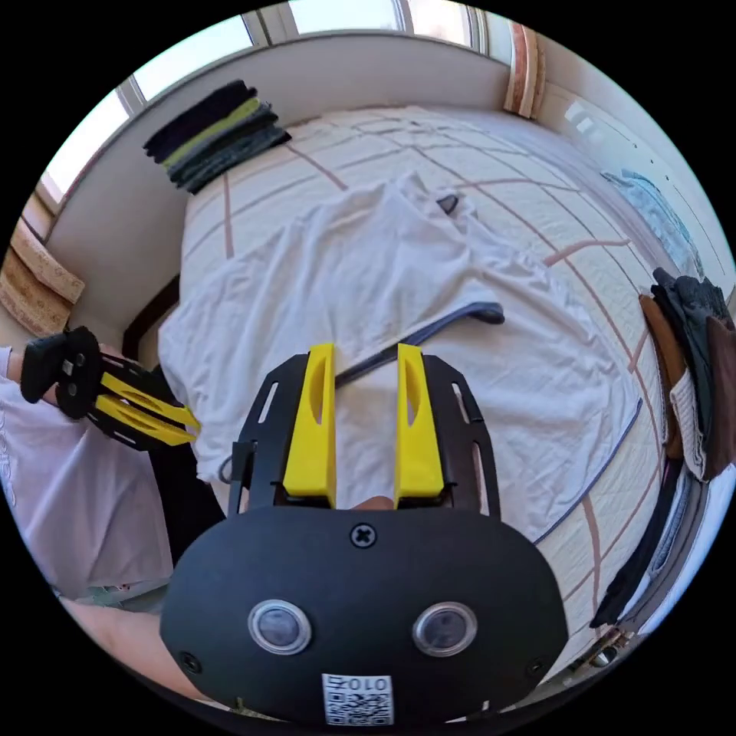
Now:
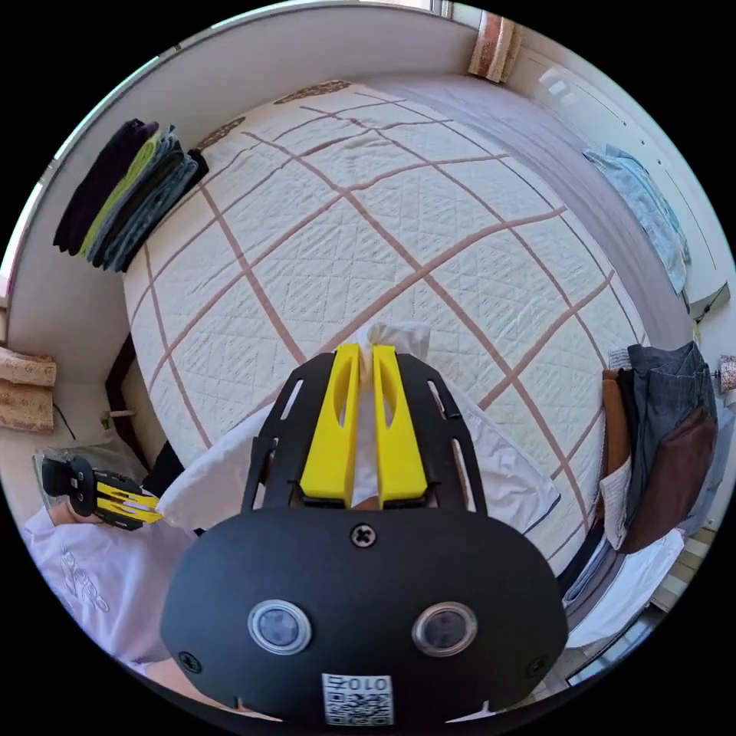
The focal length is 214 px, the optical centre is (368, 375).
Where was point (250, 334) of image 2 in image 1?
[321, 194]
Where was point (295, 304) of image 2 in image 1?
[367, 182]
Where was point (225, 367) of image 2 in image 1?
[287, 213]
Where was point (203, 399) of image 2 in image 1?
[250, 237]
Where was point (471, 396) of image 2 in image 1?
[530, 254]
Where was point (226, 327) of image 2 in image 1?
[298, 193]
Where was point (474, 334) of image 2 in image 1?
[520, 219]
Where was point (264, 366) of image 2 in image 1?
[330, 209]
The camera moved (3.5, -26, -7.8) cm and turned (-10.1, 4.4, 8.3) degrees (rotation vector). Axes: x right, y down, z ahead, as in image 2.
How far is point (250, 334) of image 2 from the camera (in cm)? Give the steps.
In image 1: (321, 194)
Lens distortion: too large to triangulate
Depth by eye ≈ 28.6 cm
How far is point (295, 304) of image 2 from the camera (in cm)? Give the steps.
In image 1: (367, 182)
Lens distortion: too large to triangulate
Depth by eye ≈ 28.7 cm
